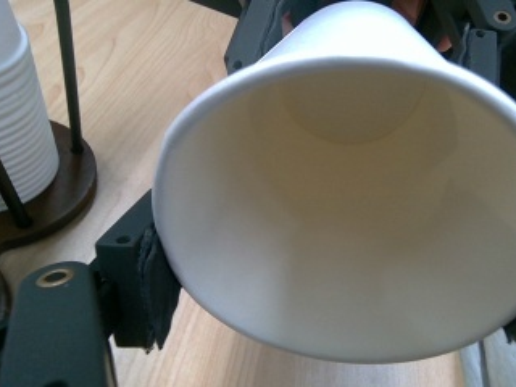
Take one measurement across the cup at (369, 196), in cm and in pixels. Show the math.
Real span ≈ 6.9 cm
Opposite edges: (210, 310), (510, 97)
Span in pixels = √((510 − 210)² + (310 − 97)²) = 368 px
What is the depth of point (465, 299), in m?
0.07
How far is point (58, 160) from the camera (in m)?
0.23
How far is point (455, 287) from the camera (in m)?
0.08
